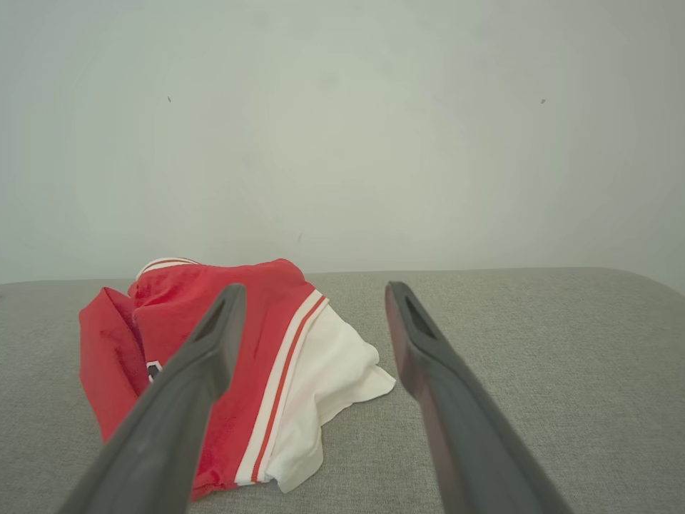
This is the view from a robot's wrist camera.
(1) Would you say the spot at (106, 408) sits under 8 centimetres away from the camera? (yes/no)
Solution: no
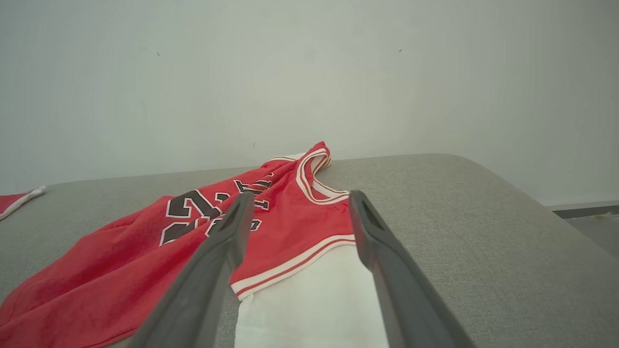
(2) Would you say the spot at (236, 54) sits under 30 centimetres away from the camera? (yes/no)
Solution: no
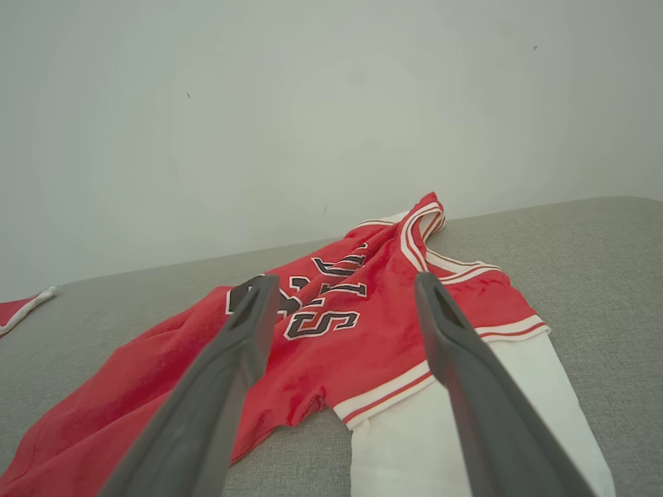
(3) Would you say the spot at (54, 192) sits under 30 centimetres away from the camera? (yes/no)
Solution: no
